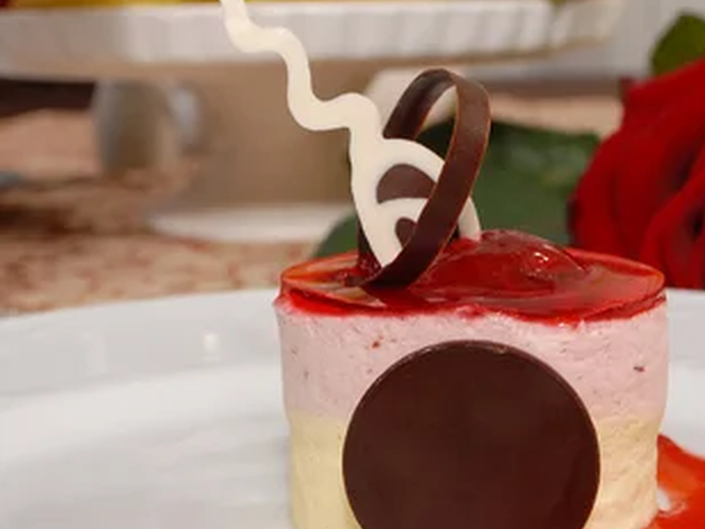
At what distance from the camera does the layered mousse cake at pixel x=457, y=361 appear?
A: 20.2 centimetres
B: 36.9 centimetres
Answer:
B
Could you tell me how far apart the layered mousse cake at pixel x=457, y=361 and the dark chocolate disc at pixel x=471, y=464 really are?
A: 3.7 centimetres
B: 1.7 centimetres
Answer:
B
